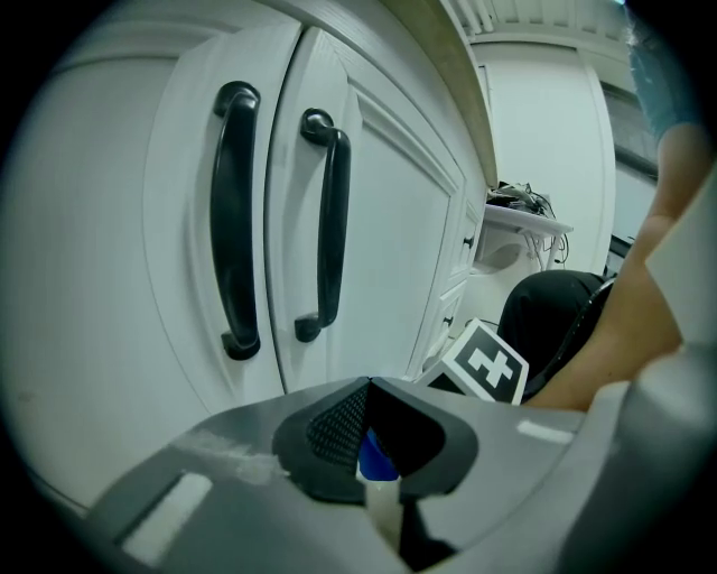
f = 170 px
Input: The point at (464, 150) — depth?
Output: 7.8 in
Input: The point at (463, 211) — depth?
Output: 10.2 in
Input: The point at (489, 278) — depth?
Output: 27.8 in
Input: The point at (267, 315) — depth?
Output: 3.0 in
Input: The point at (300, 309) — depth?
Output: 3.5 in
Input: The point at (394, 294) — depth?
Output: 6.8 in
